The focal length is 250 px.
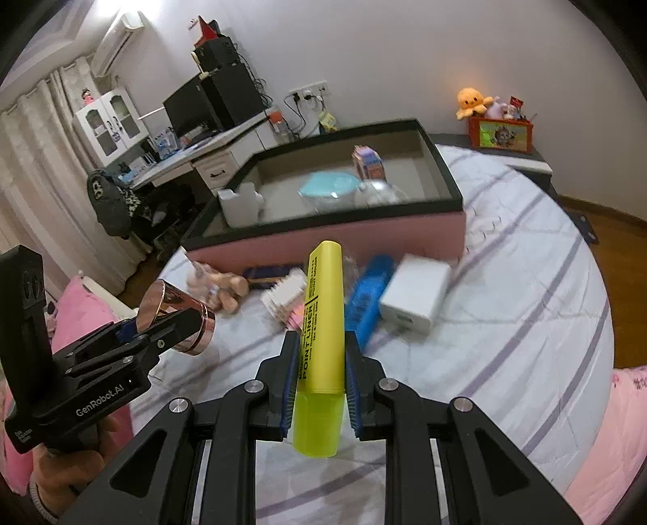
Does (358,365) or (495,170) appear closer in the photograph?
(358,365)

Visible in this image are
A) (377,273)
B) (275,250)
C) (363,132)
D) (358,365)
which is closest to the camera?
(358,365)

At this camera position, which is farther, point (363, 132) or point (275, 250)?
point (363, 132)

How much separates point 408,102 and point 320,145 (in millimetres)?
1080

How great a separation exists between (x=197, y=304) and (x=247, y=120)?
138.5cm

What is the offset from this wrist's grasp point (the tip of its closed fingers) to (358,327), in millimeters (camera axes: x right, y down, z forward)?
(26, -2, 39)

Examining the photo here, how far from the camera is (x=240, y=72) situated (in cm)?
101.1

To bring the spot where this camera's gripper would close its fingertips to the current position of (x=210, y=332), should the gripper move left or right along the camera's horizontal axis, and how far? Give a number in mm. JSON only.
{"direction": "left", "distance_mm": 81}

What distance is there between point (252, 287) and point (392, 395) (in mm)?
198

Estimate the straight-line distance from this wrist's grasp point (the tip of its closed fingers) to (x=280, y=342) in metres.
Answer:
0.07

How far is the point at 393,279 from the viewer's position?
6.88 inches

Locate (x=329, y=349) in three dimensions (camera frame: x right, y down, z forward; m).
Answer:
(0.005, 0.030, 0.101)

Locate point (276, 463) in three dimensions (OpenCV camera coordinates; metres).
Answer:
(-0.027, 0.120, 0.127)

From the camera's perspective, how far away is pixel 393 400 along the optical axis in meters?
0.07

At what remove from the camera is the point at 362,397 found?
7.3cm

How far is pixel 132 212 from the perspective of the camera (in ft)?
4.60

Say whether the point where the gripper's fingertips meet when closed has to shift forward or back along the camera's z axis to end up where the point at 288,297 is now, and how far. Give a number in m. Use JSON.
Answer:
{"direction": "forward", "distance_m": 0.062}

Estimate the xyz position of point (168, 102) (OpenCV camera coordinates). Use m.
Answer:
(-1.106, -1.283, 1.247)

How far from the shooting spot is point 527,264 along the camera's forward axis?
15.6cm

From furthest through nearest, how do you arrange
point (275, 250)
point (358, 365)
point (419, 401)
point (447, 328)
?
1. point (275, 250)
2. point (447, 328)
3. point (358, 365)
4. point (419, 401)

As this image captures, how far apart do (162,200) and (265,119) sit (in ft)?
3.42

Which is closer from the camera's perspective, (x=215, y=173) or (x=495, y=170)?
(x=495, y=170)

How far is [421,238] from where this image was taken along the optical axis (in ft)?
0.61

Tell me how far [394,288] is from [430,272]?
0.098ft

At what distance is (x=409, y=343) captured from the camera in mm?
158

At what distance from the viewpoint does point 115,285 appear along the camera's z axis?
1.89 metres

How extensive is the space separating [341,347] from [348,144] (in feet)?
1.12
